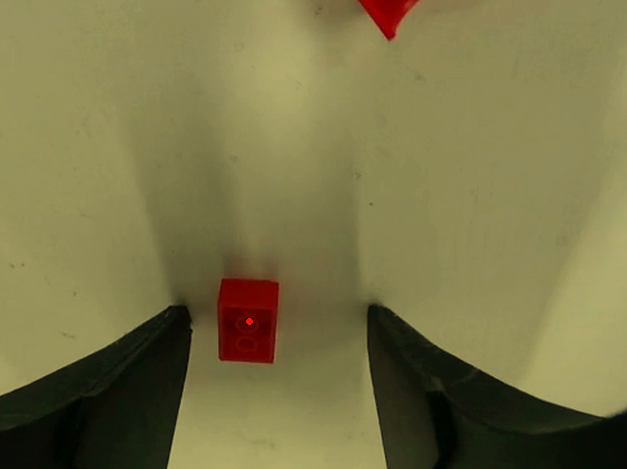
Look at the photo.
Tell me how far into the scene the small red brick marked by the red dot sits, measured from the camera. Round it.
14 centimeters

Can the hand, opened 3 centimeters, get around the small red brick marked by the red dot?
yes

